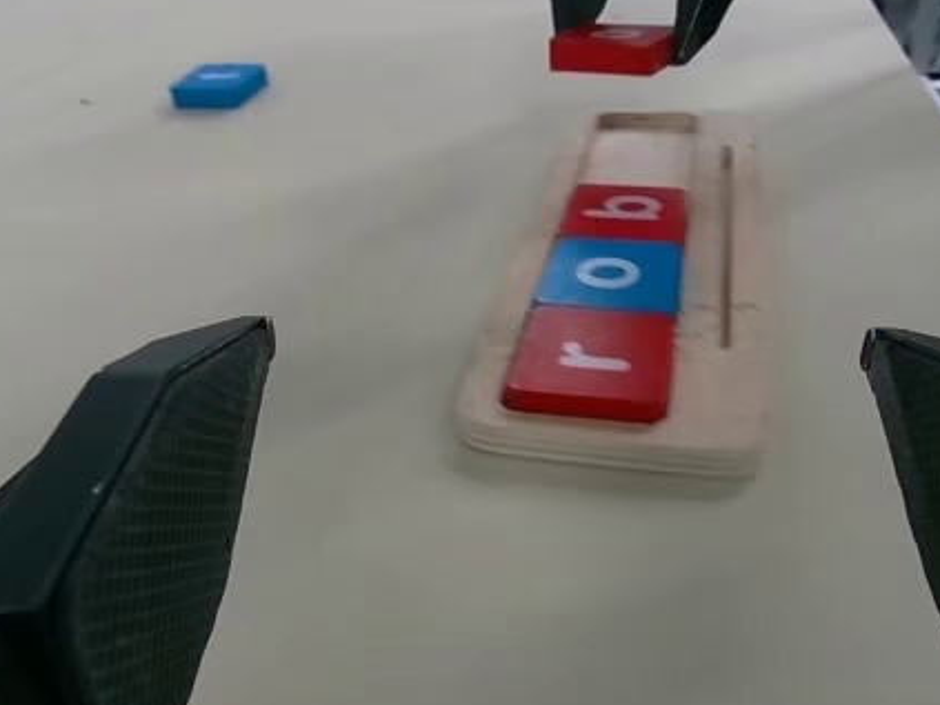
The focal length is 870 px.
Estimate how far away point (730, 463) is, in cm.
15.3
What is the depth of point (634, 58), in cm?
25.8
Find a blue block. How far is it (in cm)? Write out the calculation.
Location: (592, 272)
Endpoints: (544, 268), (677, 279)
Apparent span = √((677 - 544)² + (279 - 268)²) = 133 px
Actual span ≈ 3.0 cm
Distance from the camera = focal length · actual span / apparent span = 870 · 3.0 / 133 = 19.6 cm
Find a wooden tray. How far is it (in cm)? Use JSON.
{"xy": [712, 432], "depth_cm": 15.5}
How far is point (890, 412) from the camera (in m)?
0.097
